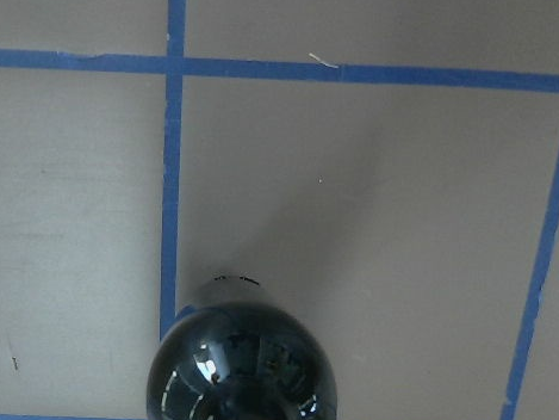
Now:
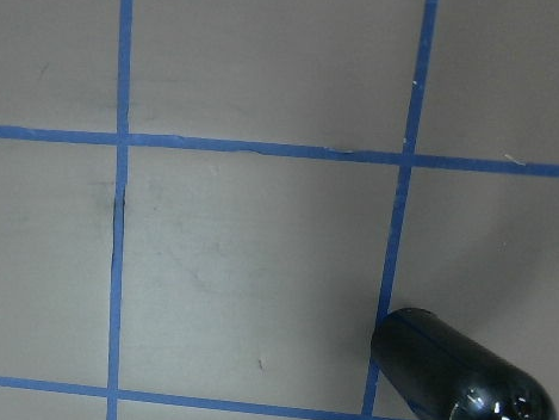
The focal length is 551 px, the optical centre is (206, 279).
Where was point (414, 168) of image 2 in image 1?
[186, 78]
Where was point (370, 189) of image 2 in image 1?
[128, 110]
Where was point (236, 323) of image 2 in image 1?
out of view
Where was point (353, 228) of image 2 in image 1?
[113, 168]
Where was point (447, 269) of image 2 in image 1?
[247, 220]
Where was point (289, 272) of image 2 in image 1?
[33, 234]
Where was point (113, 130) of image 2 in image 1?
out of view
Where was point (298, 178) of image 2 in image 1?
[26, 98]
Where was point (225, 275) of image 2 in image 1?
out of view
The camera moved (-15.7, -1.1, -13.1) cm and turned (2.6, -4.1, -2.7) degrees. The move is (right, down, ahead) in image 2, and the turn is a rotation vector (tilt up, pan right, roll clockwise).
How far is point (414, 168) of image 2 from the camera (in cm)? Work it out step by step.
Same point in image 1: (186, 78)
Lens distortion: small
Without the rotation = (186, 78) rotated by (-2.6, 4.1, 2.7) degrees = (234, 106)
Parallax in x = 234 - 414 = -180 px
Pixels from centre = 234 - 206 = 28 px
Depth = (focal length * move right - pixels from centre * move ahead) / parallax = (551 * (-15.7) - 28 * (-13.1)) / (-180) = (-8650.7 - (-366.8)) / (-180) = -8283.9 / (-180) = 46.0 cm
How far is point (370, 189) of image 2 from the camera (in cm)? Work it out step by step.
Same point in image 1: (128, 110)
Lens distortion: small
Without the rotation = (128, 110) rotated by (-2.6, 4.1, 2.7) degrees = (176, 136)
Parallax in x = 176 - 370 = -194 px
Pixels from centre = 176 - 206 = -30 px
Depth = (focal length * move right - pixels from centre * move ahead) / parallax = (551 * (-15.7) - (-30) * (-13.1)) / (-194) = (-8650.7 - 393) / (-194) = -9043.7 / (-194) = 46.6 cm
